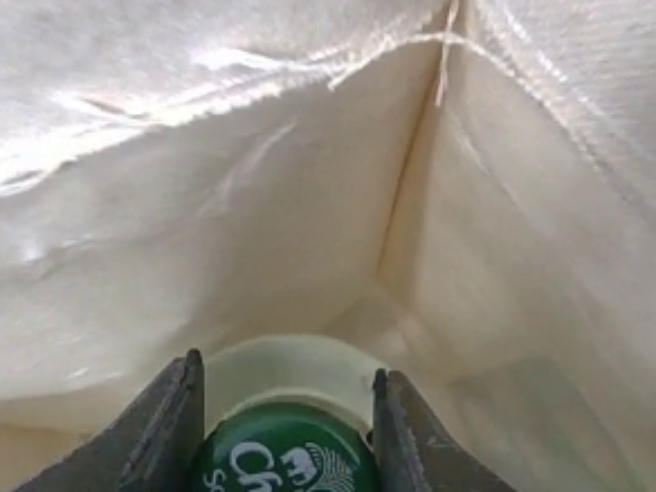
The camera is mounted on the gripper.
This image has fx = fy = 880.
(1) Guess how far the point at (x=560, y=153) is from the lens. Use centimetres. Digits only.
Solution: 9.4
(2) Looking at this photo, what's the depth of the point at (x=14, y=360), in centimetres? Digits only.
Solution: 13.8
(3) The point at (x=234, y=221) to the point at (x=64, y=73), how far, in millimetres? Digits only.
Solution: 41
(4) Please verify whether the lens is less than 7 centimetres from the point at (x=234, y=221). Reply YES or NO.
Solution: NO
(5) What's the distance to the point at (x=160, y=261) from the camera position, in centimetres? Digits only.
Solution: 12.4
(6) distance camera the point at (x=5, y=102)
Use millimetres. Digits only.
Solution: 84
